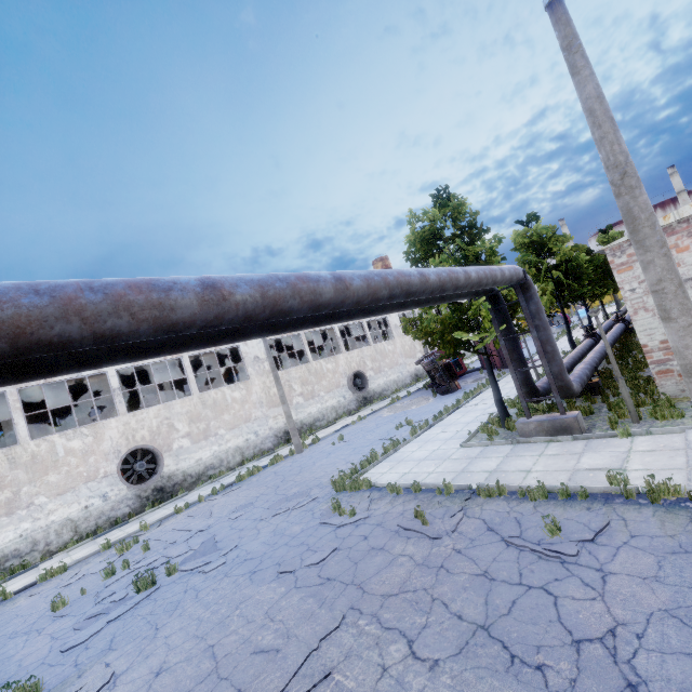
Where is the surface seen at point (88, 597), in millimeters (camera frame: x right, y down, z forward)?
(-7447, 7260, 9992)

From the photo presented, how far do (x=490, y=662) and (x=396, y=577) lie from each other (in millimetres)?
2366

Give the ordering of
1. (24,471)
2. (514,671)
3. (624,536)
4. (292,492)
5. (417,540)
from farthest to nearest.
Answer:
1. (24,471)
2. (292,492)
3. (417,540)
4. (624,536)
5. (514,671)

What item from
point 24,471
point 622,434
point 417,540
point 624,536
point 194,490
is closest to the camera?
point 624,536

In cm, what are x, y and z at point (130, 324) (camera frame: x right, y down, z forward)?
(-185, -18, 297)

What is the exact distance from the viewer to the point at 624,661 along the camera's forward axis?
3.77 m

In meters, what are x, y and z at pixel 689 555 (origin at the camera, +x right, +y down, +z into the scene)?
(4.79, 2.92, 4.83)

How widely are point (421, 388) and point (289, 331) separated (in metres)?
27.8

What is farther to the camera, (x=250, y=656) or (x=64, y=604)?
(x=64, y=604)

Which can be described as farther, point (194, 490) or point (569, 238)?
point (569, 238)

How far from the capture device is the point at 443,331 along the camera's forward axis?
520 inches

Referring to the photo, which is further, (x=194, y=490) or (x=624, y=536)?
(x=194, y=490)

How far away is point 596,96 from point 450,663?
8.41m

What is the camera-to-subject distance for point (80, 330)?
272 centimetres

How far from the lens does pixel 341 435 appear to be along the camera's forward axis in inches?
805

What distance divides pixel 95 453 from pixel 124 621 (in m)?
12.6

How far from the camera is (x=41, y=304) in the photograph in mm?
2543

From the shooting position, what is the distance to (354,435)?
68.7 ft

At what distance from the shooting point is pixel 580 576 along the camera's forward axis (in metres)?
5.08

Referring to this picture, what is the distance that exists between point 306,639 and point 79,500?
17190 mm

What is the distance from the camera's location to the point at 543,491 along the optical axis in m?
7.38

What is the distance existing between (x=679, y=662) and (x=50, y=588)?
1667cm

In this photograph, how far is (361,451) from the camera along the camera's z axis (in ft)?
54.1
